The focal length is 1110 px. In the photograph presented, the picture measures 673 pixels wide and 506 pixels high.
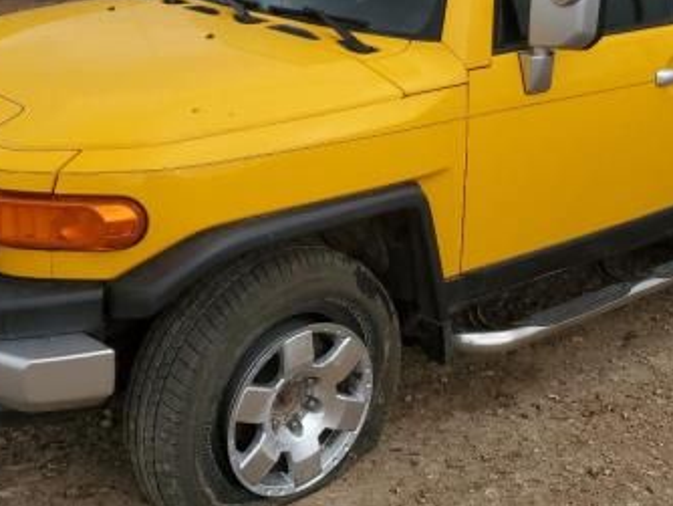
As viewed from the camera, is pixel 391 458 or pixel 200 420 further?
pixel 391 458

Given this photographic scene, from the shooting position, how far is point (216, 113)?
3086 mm

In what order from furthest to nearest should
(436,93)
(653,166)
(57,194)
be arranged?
(653,166)
(436,93)
(57,194)

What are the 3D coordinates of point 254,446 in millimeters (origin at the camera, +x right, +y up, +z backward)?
(-247, -585, -3424)

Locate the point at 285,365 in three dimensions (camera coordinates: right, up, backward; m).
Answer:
(-0.15, -0.34, -3.37)

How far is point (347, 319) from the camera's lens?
3492 millimetres

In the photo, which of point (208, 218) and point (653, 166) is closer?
point (208, 218)

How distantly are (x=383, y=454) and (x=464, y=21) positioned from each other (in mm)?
1532

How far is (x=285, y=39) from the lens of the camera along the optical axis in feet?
12.1

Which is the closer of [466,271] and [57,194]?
[57,194]

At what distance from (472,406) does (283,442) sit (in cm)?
106

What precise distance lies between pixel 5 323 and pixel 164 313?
17.6 inches

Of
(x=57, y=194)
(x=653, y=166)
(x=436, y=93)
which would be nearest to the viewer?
(x=57, y=194)

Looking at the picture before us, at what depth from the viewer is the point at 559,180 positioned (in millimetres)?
3925

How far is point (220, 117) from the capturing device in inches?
121

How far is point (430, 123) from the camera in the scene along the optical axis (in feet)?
11.2

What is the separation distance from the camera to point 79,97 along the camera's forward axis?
3149 mm

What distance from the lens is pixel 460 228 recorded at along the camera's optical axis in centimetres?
366

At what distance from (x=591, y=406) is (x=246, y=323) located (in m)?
1.74

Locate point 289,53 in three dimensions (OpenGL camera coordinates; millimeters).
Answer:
(-151, 637, -3522)

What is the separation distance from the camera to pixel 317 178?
320cm

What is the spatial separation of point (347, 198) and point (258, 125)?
371mm

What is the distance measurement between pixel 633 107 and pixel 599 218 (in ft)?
1.43
